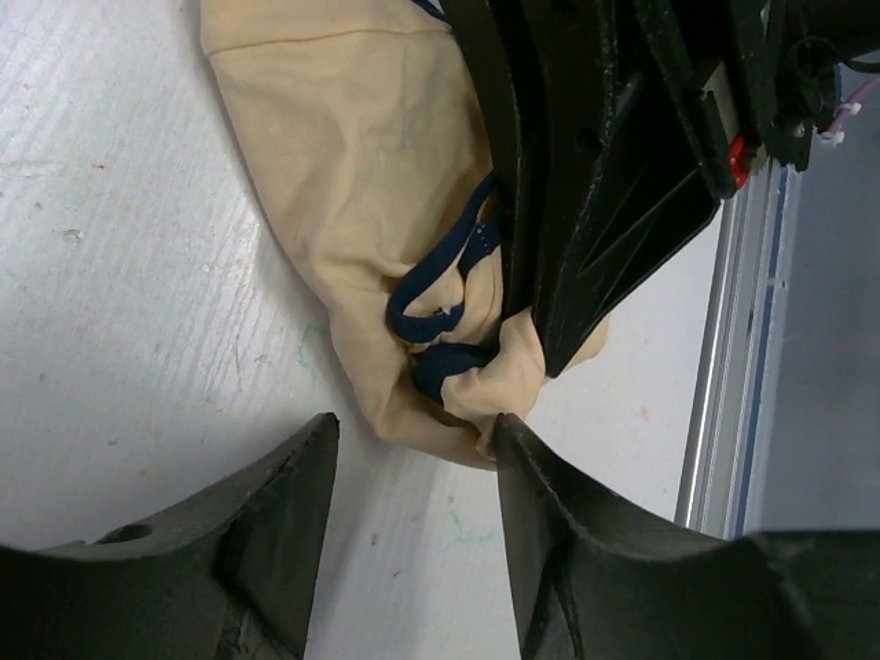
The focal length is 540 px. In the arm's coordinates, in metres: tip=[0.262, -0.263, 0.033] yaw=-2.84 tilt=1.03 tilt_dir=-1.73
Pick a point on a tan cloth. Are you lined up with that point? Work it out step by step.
Tan cloth: pixel (349, 96)
Going straight down, the gripper lands at: (394, 418)
Offset right in the picture ≈ -0.021 m
Offset up in the picture ≈ 0.087 m
Picture right, in the arm's axes = (cos(yaw), sin(yaw)) = (cos(-2.84), sin(-2.84)) = (-0.955, -0.297)
Picture up, in the arm's axes = (-sin(yaw), cos(yaw)) = (0.297, -0.955)
Move = offset right × picture right + offset up × picture up = -0.021 × (-0.955, -0.297) + 0.087 × (0.297, -0.955) = (0.046, -0.077) m
Target = tip + move = (0.262, -0.263) + (0.046, -0.077) = (0.308, -0.340) m
Length of the move = √(0.046² + (-0.077)²) = 0.090 m
Lined up (within 0.02 m)? 0.090 ≥ 0.02, so no
